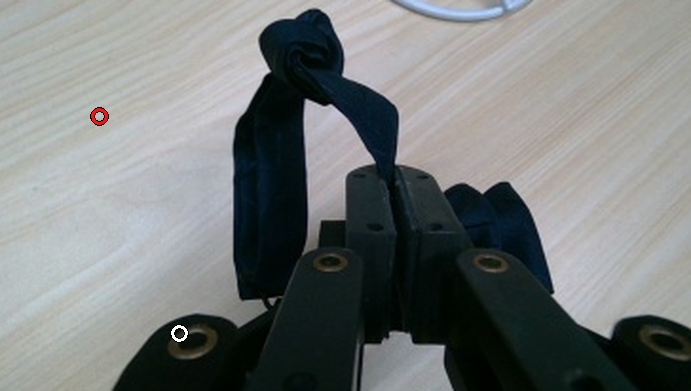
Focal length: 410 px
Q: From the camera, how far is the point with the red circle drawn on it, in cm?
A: 20.0
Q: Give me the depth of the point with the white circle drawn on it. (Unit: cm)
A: 6.4
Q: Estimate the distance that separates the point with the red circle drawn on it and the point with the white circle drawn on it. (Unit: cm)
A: 17.4
